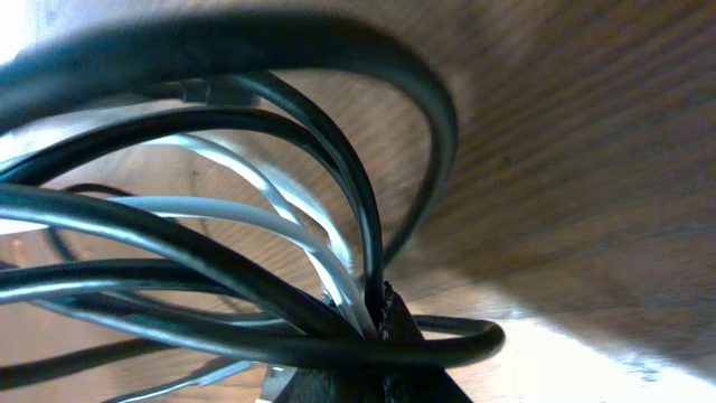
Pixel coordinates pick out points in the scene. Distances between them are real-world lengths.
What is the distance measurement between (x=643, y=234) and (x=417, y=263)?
0.214ft

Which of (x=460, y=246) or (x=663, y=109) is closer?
(x=663, y=109)

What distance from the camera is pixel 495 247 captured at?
111 millimetres

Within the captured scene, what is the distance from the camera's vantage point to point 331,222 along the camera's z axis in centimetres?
15.7

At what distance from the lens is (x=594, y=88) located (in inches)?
3.54

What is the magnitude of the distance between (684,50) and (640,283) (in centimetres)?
5.4

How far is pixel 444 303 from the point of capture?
12.5cm

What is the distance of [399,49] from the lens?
123mm

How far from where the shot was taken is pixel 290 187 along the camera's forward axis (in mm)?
171

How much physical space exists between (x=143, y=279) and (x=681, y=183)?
0.392 ft

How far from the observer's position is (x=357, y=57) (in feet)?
0.443

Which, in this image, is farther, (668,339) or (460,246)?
(460,246)

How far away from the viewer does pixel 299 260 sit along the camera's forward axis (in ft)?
0.565

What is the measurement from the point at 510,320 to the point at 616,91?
2.73 inches

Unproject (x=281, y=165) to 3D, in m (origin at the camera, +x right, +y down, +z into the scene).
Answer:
(-0.035, -0.016, 0.173)

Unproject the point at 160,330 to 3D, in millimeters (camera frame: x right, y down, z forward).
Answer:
(-40, 27, 74)

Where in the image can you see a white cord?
(263,213)

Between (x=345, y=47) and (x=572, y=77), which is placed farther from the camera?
(x=345, y=47)
